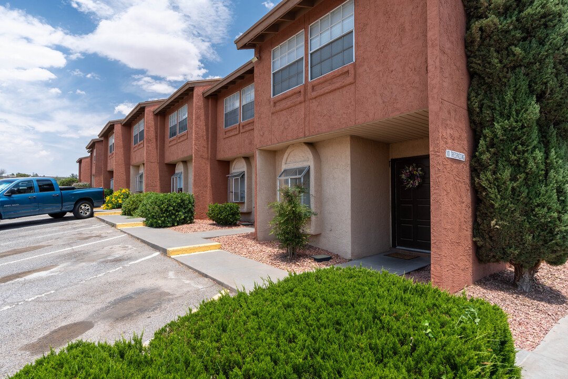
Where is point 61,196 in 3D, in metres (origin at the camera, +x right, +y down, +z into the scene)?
(-11.29, 0.36, 14.62)

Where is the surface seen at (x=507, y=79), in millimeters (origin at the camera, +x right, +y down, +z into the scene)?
(3772, -1848, 4852)

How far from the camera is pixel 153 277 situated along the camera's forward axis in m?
6.07

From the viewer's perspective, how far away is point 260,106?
923cm

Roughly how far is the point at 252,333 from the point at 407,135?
6514mm

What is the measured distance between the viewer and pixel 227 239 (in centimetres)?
944

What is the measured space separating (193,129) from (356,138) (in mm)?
9381

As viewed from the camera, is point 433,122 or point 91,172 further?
point 91,172

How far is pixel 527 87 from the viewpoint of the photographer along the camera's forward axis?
4.75m

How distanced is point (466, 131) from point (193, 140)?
11.8m

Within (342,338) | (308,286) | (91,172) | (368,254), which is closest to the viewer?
(342,338)

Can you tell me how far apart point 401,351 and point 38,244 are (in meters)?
11.6

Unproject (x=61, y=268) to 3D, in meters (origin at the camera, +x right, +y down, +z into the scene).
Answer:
(-5.25, 1.86, 6.80)

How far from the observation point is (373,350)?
205 centimetres

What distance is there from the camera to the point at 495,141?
4.96 metres

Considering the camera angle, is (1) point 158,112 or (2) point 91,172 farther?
(2) point 91,172

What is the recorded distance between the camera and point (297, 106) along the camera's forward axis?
7762 millimetres

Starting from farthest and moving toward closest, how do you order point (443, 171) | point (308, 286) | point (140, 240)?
1. point (140, 240)
2. point (443, 171)
3. point (308, 286)

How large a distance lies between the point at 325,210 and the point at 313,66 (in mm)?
3788

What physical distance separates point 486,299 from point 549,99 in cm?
348

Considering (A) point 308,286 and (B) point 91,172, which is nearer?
(A) point 308,286

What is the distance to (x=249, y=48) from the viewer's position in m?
9.53

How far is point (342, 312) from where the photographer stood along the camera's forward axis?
246cm
